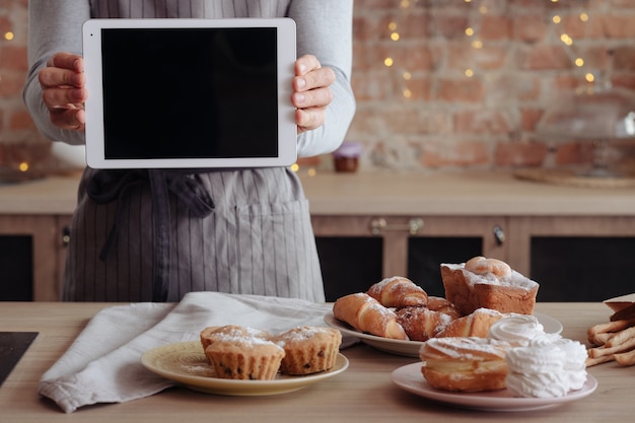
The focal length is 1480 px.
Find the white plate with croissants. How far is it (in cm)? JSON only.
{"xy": [434, 315], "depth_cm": 168.7}
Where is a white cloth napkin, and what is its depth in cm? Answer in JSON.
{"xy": [151, 329], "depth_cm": 176.0}
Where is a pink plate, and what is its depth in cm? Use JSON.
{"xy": [483, 399], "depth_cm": 149.0}
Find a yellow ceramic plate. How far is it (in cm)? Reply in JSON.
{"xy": [206, 381], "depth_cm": 151.6}
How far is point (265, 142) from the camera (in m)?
1.812
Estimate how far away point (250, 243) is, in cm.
221.6
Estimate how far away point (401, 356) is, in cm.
170.8
